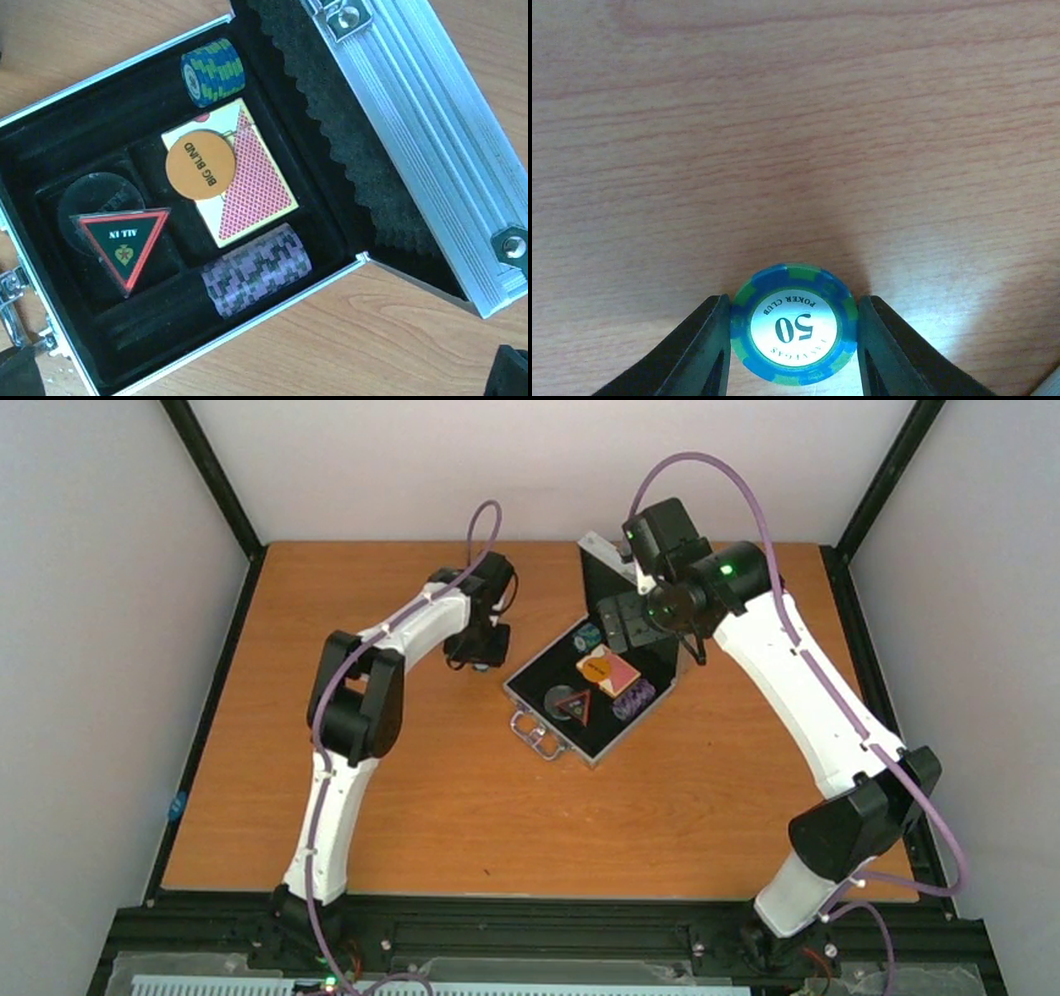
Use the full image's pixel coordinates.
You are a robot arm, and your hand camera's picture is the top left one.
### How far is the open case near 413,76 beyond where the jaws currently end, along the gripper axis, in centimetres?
That'd be 6.4 centimetres.

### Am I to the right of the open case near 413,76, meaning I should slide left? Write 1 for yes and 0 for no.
0

